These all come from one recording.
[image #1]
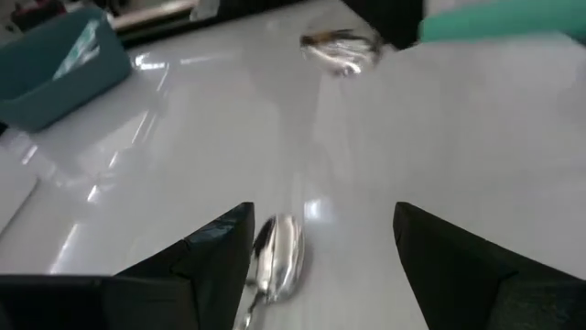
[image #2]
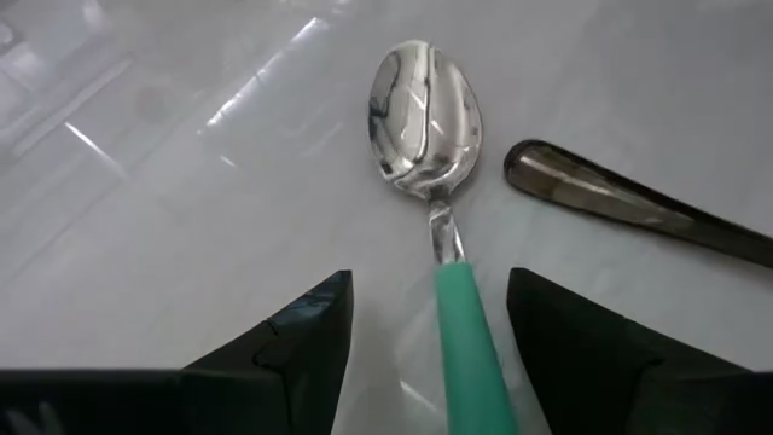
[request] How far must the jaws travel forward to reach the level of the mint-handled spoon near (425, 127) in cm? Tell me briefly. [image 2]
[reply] About 2.6 cm, forward only.
